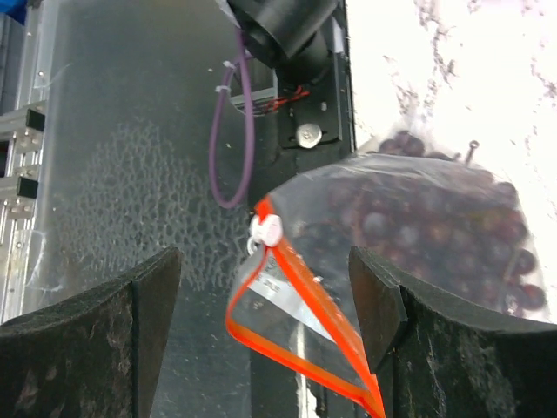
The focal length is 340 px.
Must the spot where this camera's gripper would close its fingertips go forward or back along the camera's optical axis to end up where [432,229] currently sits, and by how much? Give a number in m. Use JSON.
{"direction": "forward", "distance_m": 0.098}

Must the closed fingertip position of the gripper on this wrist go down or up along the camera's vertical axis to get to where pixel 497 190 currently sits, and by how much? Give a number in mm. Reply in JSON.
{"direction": "up", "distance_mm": 33}

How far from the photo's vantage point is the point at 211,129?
441 mm

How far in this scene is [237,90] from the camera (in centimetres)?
43.7

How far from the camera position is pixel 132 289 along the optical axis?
9.8 centimetres

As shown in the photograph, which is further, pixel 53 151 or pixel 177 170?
pixel 53 151

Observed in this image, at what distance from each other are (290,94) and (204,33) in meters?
0.175

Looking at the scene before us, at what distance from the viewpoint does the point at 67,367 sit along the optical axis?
6.7 centimetres

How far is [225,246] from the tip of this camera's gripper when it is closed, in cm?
26.3

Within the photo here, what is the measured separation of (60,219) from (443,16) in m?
0.576

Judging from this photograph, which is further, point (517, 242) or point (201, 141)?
point (201, 141)

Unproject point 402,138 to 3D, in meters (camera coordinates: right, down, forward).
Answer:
(0.116, -0.068, 0.323)

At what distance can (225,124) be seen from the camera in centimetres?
43.4

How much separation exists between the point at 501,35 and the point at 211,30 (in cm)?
35.1

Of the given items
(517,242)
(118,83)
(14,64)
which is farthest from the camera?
(14,64)

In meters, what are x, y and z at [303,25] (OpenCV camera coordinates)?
(0.020, -0.156, 0.287)

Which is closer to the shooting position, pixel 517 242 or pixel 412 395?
pixel 412 395

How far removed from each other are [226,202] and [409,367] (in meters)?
0.345

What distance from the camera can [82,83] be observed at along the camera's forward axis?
555 mm

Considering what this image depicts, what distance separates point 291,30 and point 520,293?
0.265 meters

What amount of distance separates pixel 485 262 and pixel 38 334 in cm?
26.0

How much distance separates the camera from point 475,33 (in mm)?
345

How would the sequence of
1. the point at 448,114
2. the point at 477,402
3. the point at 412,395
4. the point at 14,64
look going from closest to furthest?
the point at 477,402, the point at 412,395, the point at 448,114, the point at 14,64

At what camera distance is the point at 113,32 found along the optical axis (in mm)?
549

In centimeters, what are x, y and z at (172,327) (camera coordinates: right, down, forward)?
(-13.0, 14.2, 41.2)

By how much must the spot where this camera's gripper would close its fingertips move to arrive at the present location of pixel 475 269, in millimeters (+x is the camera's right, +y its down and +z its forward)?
(145, 23, 91)

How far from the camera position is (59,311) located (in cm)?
8.0
